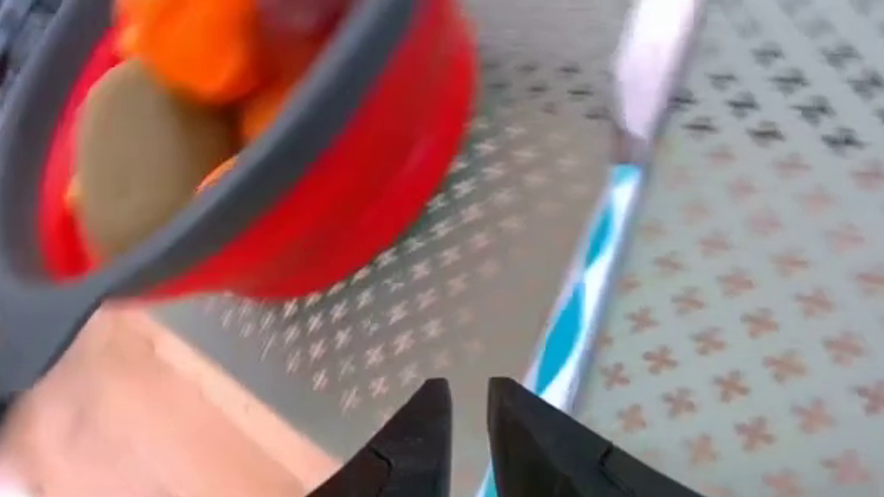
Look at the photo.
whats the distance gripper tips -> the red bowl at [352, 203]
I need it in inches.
2.6 inches
